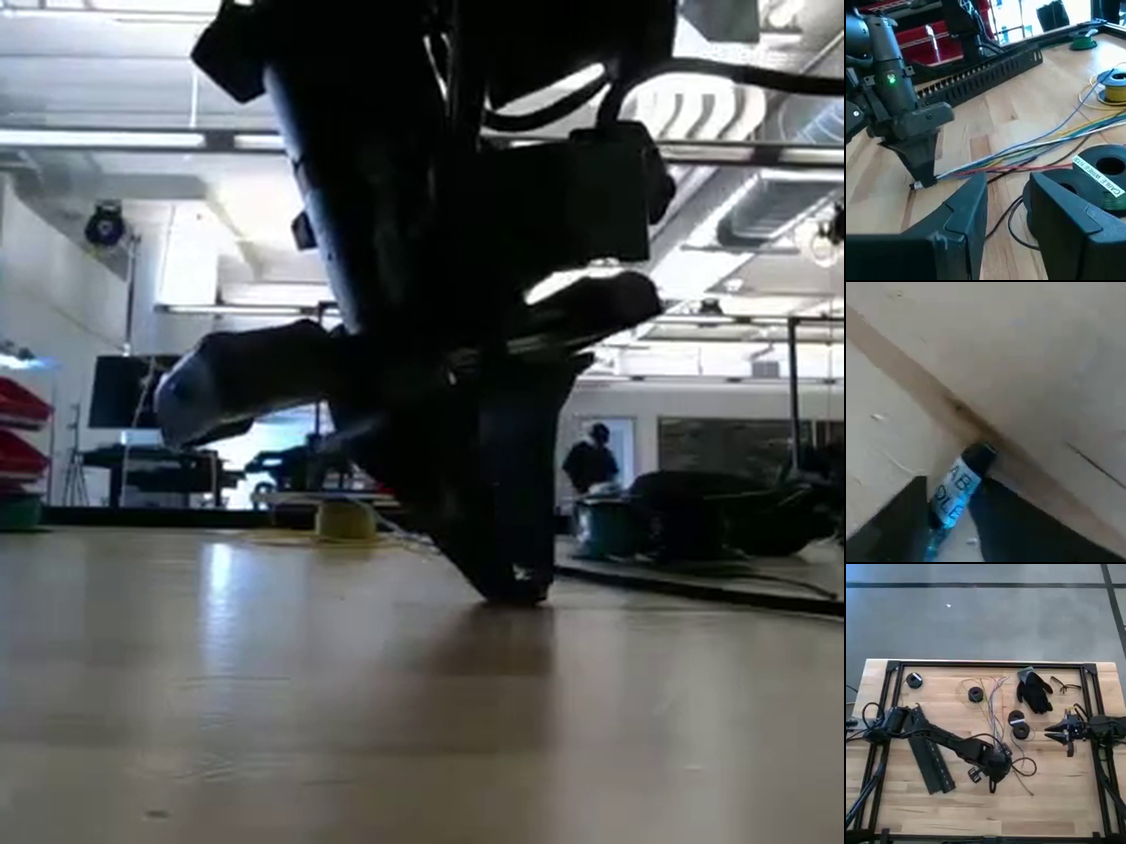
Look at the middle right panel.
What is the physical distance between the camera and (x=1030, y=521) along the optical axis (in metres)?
0.076

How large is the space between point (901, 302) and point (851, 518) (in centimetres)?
5.9

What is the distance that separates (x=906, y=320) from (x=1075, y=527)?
0.207 feet

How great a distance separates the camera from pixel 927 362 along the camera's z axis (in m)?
0.084

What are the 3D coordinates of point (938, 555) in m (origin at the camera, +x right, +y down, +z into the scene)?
(-0.013, 0.036, 0.093)

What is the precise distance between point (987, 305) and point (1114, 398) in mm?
34

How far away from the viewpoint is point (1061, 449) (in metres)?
0.085

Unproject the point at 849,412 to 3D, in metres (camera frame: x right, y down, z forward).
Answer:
(-0.036, -0.003, 0.089)

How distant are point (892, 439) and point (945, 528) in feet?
0.085

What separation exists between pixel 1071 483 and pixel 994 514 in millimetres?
19

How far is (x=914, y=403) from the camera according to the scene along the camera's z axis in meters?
0.086

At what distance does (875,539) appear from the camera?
0.204 feet

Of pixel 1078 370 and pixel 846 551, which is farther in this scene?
pixel 1078 370

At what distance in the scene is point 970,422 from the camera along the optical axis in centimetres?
8.6

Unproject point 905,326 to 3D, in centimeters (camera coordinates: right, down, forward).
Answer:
(-1.9, -2.3, 8.3)

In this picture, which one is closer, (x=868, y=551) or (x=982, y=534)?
(x=868, y=551)

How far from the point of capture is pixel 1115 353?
0.263 feet

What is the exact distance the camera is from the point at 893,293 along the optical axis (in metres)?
0.082

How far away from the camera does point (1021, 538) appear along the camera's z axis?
0.230 ft

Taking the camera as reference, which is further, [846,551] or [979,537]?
[979,537]
